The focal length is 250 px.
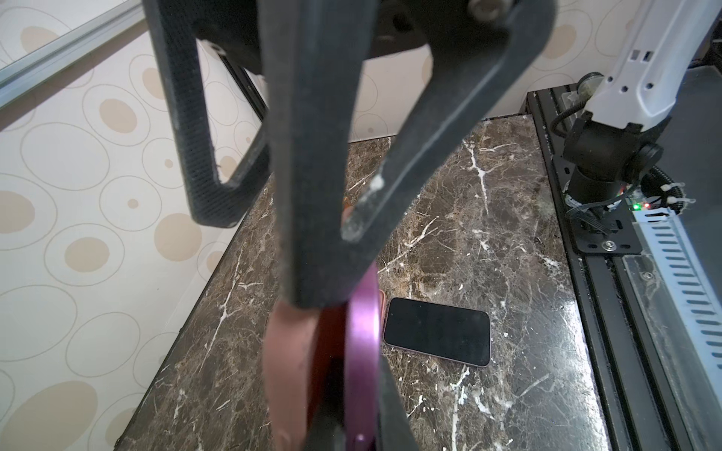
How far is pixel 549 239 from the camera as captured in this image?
0.39 m

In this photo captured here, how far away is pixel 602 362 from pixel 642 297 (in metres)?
0.10

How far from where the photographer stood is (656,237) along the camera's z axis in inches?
13.49

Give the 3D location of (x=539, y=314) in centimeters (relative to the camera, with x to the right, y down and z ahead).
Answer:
(24.6, 11.3, 34.3)

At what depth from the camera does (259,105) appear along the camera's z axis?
77.8 centimetres

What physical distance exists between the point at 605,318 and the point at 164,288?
780mm

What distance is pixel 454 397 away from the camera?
0.32 metres

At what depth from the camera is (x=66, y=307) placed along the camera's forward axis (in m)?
0.43

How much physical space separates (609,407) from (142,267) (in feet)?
2.53

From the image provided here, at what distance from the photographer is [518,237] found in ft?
1.35

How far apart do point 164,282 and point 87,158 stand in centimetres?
26.2

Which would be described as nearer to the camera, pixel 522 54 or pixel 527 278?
pixel 522 54

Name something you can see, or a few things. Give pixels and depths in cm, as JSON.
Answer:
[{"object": "purple phone", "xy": [361, 351], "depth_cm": 5.3}]

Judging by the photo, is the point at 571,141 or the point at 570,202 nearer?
the point at 571,141

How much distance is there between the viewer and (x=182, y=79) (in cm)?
7.6

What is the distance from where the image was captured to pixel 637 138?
276 mm

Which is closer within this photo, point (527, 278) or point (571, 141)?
point (571, 141)

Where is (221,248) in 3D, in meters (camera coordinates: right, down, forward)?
(-0.372, 0.058, 0.689)
